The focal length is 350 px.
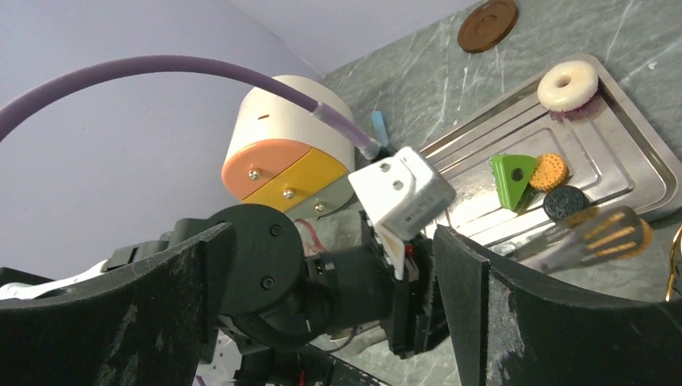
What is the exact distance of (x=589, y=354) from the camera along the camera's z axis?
0.181 feet

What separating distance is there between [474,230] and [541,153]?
135 millimetres

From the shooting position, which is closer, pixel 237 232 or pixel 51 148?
pixel 237 232

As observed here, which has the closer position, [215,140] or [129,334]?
[129,334]

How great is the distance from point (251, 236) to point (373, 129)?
622 mm

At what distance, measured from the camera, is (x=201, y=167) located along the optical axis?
832 millimetres

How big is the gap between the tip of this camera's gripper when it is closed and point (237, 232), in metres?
0.06

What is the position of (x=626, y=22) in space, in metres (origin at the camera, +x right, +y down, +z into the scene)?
(0.367, -0.223, 0.454)

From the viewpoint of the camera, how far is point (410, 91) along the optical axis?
727 millimetres

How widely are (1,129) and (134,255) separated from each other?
13.2 centimetres

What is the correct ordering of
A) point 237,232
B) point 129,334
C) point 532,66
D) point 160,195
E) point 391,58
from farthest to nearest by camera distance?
1. point 391,58
2. point 160,195
3. point 532,66
4. point 237,232
5. point 129,334

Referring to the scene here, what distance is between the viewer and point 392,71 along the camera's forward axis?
0.80 metres

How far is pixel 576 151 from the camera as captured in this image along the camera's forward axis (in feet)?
1.43

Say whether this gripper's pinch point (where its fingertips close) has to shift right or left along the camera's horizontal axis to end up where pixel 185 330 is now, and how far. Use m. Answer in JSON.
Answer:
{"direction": "left", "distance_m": 0.043}

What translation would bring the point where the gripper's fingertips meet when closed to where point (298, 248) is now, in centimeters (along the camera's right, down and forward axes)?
(-1.8, 0.9, 2.4)

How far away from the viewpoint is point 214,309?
126 millimetres

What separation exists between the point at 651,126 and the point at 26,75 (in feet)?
3.21

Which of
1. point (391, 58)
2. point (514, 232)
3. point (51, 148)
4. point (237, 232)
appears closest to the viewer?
point (237, 232)

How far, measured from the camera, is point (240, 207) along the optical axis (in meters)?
0.18

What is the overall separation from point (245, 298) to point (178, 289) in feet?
0.20

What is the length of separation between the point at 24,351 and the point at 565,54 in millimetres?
618

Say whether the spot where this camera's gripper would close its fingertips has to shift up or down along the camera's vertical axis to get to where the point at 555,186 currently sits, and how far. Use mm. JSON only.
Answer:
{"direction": "up", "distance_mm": 24}

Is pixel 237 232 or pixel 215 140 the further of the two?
pixel 215 140

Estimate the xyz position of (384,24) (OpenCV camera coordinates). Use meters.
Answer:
(0.087, -0.394, 0.821)

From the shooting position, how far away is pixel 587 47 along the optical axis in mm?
478

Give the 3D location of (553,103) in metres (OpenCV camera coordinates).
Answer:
(0.269, -0.115, 0.451)

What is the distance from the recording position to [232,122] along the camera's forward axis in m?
0.89
